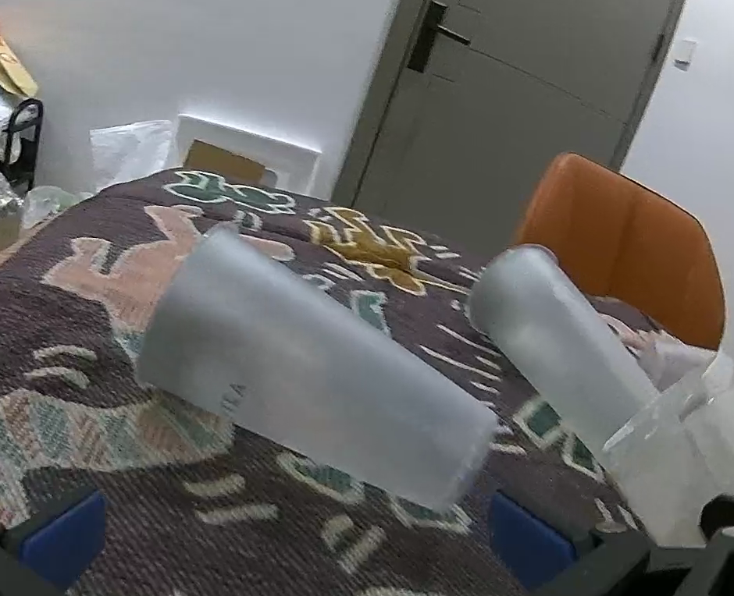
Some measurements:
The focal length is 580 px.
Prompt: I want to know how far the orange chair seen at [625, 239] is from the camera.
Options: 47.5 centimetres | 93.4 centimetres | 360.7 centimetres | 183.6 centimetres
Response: 93.4 centimetres

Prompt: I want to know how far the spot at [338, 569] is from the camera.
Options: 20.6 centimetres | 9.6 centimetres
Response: 20.6 centimetres

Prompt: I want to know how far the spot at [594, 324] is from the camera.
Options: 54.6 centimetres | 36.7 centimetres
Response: 36.7 centimetres

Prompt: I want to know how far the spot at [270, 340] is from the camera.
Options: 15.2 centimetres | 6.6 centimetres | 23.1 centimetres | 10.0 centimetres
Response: 23.1 centimetres

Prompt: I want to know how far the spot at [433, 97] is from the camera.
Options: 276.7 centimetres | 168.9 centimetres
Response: 168.9 centimetres

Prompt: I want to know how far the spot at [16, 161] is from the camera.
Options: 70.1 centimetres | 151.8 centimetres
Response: 151.8 centimetres

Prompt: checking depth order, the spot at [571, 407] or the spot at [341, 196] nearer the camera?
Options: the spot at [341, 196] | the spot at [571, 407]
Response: the spot at [571, 407]

